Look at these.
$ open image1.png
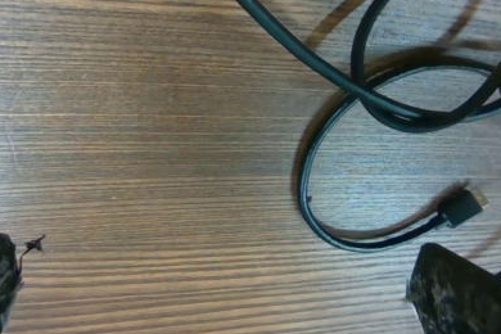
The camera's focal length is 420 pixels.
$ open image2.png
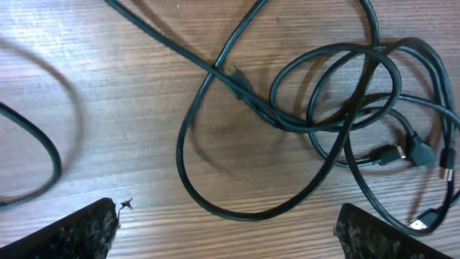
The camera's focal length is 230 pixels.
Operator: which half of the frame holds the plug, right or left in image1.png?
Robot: right
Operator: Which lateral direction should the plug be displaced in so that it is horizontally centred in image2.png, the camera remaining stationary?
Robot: left
